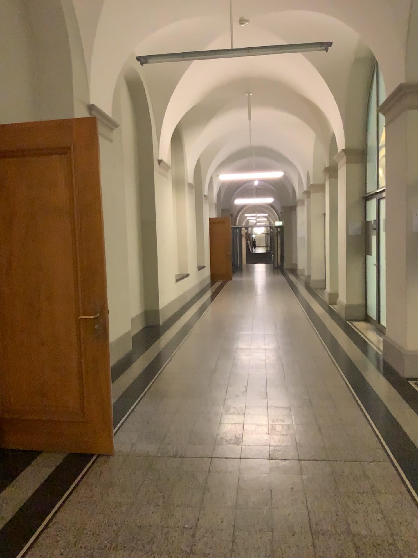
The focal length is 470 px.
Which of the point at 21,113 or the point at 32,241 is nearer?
the point at 32,241

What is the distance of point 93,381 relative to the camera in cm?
328

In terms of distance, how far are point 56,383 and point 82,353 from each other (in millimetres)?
325

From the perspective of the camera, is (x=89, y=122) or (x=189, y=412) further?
(x=189, y=412)

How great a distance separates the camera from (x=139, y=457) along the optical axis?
3250 millimetres

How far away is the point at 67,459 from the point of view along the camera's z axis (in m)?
3.24

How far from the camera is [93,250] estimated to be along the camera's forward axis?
3219mm

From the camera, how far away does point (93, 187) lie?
10.5ft

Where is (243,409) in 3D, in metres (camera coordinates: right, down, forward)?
(0.30, 1.16, 4.10)

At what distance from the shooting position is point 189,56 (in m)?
3.81

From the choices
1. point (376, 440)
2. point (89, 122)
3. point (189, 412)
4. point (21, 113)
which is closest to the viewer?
point (89, 122)

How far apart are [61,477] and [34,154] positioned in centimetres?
218

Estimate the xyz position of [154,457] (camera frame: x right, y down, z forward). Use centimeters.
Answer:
(-39, 125, 325)

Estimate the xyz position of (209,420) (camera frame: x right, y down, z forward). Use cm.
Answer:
(-1, 120, 389)

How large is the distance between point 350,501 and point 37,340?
2.33 m

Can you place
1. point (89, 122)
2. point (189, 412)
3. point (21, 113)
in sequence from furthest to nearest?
point (21, 113)
point (189, 412)
point (89, 122)

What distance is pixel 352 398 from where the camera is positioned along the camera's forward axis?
4.27m

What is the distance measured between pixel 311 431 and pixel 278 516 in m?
1.15

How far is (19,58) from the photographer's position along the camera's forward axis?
4.50 m

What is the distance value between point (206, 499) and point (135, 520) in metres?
0.43

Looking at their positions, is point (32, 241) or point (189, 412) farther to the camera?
point (189, 412)

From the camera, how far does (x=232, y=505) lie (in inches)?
104

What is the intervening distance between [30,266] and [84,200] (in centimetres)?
63
